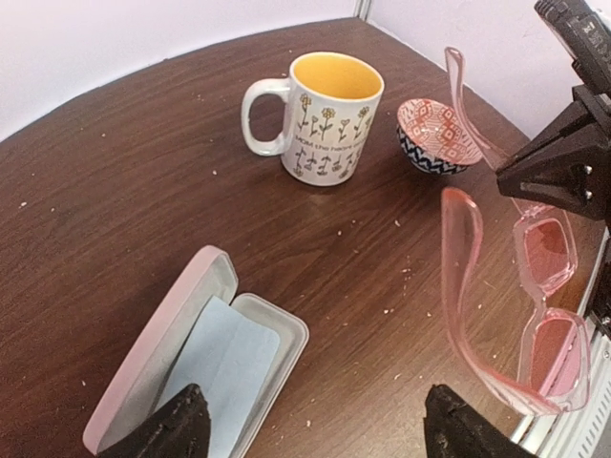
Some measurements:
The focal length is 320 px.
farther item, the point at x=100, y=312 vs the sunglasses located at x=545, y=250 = The point at x=100, y=312
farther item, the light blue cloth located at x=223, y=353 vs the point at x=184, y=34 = The point at x=184, y=34
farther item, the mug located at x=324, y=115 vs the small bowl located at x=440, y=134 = The small bowl
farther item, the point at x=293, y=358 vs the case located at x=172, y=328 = The point at x=293, y=358
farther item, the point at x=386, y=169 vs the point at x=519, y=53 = The point at x=519, y=53
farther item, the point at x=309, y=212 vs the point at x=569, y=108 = The point at x=309, y=212
